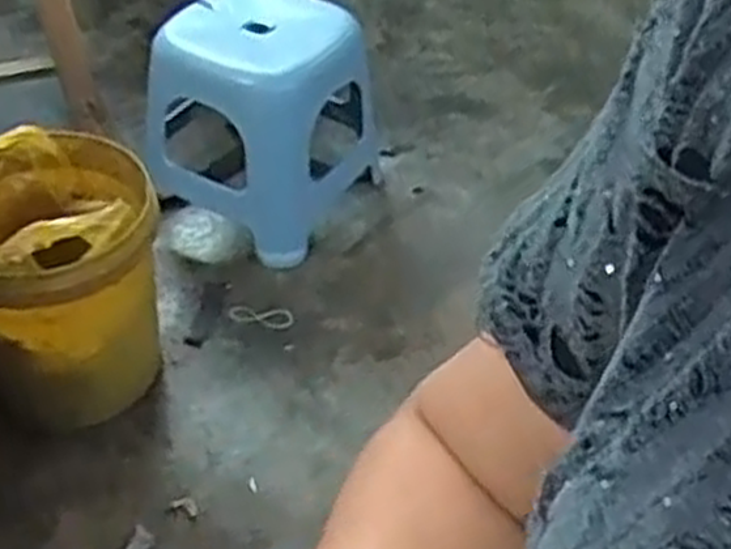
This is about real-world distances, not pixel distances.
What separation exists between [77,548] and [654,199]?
1.105 meters

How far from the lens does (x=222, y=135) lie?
5.191 ft

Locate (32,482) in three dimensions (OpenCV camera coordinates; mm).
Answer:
(-406, 254, 1220)

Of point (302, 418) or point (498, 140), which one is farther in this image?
point (498, 140)

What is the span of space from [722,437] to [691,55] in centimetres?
8.8

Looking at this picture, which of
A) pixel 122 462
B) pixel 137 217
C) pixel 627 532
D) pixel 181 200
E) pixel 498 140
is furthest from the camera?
pixel 498 140

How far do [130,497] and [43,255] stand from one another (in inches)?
13.57

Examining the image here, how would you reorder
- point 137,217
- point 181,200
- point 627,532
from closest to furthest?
point 627,532
point 137,217
point 181,200

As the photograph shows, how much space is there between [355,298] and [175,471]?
38.8 cm

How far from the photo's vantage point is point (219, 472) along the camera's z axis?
123.9 cm

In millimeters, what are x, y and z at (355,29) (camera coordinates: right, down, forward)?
(-16, -373, 1542)

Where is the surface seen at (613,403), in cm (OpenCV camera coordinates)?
(6.1, 3.2, 25.7)

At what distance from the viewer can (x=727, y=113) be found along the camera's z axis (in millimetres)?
231

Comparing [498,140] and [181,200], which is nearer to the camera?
[181,200]

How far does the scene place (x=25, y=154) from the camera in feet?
4.046

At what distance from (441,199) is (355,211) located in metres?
0.163

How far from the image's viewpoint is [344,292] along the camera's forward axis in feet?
4.891

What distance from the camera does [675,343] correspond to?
0.245 m

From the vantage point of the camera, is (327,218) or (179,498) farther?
(327,218)

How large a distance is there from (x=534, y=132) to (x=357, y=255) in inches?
19.90

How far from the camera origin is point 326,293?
149.3 cm

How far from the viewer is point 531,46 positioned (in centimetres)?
212.6

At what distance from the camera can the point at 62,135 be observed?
1.259 meters
